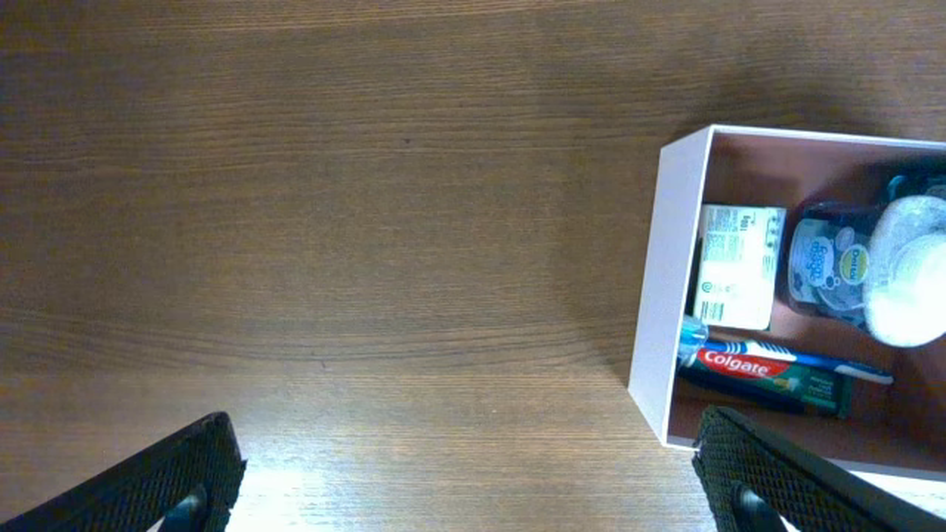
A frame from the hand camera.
(1) can u tell if the toothpaste tube is left or right of gripper
Solution: Right
(2) remaining fingertip advance to the toothpaste tube?
Solution: ~206 mm
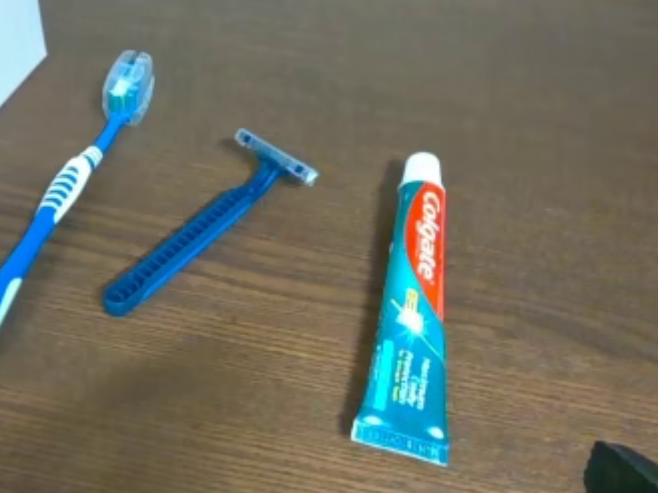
(3) can u tell if the blue toothbrush seen at (129,85) is left or right of gripper
Solution: Left
(4) remaining fingertip advance to the blue toothbrush seen at (129,85)?
Solution: ~259 mm
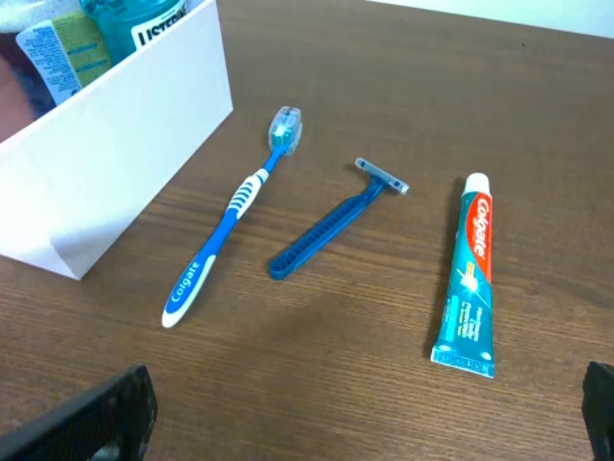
(5) can u tell if the blue razor seen at (291,259) is left or right of gripper
Solution: Left
(6) remaining fingertip advance to the toothpaste tube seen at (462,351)?
Solution: ~111 mm
